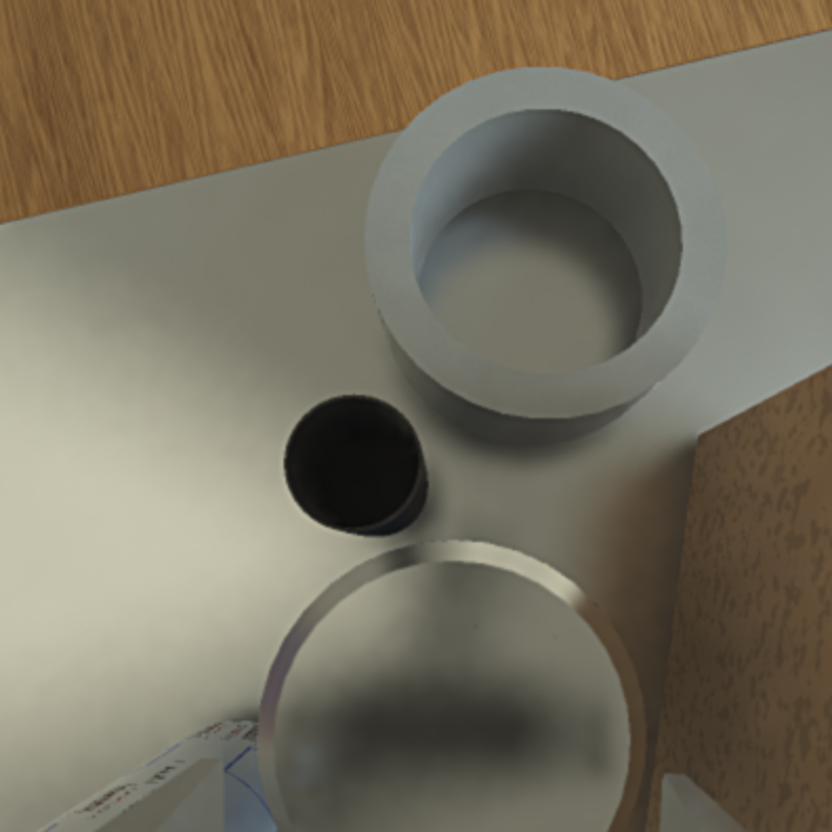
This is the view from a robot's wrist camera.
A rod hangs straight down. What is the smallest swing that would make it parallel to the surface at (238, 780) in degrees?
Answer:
0
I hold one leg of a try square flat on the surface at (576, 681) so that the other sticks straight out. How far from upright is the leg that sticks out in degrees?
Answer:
0
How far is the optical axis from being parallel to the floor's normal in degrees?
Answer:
11
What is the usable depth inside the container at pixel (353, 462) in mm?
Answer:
54
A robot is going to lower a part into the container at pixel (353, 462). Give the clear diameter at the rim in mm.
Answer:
33
